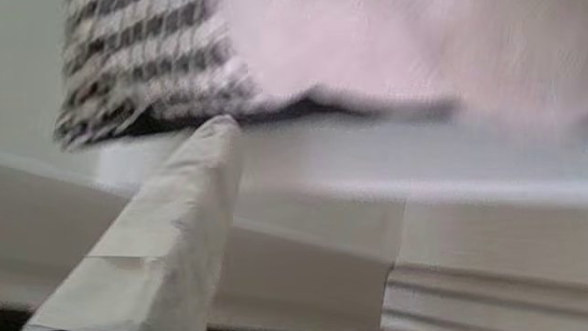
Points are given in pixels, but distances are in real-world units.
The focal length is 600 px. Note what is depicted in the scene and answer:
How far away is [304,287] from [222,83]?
531mm

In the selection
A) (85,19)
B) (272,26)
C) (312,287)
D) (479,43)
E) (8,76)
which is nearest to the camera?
(479,43)

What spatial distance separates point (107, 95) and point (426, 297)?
56.7 cm

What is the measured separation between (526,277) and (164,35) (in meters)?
0.569

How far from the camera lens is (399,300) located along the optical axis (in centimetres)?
84.8

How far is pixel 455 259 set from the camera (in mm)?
788

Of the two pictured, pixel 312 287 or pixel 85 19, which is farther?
pixel 312 287

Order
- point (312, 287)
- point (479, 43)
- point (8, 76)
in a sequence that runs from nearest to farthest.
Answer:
point (479, 43) → point (8, 76) → point (312, 287)

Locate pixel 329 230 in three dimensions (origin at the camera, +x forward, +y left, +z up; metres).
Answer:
(0.785, -0.049, -0.087)

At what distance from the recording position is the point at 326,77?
0.233 m

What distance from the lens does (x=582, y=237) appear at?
0.657 m

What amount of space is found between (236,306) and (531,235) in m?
0.370

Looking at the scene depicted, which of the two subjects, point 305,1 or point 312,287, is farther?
point 312,287

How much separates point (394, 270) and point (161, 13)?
0.638 meters

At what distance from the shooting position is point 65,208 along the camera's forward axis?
1.927 feet

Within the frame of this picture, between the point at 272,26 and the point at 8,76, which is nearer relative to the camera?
the point at 272,26

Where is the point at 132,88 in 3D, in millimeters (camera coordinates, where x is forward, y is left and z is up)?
(368, 93, 45)

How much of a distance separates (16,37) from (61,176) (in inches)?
5.00

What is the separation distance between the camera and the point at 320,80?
238 mm

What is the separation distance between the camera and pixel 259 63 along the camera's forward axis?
0.864 ft

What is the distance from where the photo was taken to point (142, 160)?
52.1 centimetres

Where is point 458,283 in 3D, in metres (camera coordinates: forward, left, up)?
(0.782, -0.224, -0.161)

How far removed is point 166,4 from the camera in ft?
0.996
